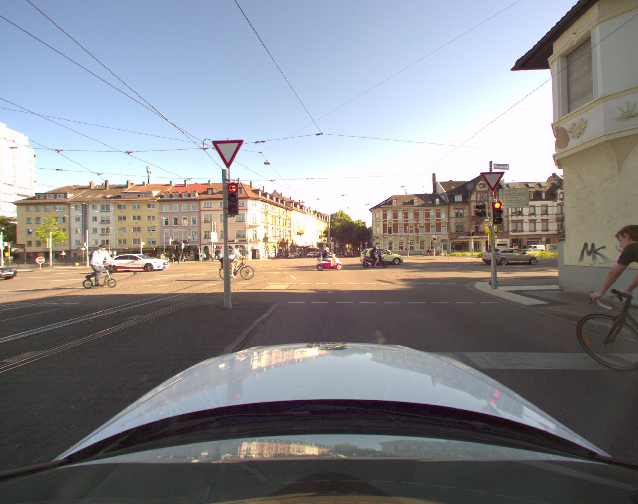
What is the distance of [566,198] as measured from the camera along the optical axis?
7330mm

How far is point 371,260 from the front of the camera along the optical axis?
63.0ft

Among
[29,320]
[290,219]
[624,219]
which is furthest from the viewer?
[290,219]

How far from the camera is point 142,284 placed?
38.0 feet

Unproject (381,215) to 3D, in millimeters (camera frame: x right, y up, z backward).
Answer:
(14642, 8469, -57152)

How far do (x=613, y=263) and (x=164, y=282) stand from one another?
570 inches

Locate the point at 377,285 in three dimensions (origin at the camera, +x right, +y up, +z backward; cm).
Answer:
(245, -134, -1025)

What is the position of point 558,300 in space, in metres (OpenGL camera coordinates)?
(6.47, -1.29, -6.58)

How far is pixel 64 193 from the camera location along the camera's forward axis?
60311mm

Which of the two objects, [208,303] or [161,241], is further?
[161,241]

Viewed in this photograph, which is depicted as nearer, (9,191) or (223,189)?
(223,189)

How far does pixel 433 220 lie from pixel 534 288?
52929mm

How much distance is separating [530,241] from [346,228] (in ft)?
141

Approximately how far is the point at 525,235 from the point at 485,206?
207 ft

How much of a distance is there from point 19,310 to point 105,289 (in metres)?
4.04

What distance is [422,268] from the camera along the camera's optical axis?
1784 cm

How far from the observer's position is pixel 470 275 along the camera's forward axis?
43.1 ft

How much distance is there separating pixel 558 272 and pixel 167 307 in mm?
11495

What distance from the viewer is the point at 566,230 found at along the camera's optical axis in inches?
289

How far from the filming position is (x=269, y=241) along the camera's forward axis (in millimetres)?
63079

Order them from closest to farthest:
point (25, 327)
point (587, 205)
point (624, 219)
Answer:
1. point (25, 327)
2. point (624, 219)
3. point (587, 205)

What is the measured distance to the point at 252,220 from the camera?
58616 millimetres

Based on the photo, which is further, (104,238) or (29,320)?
(104,238)
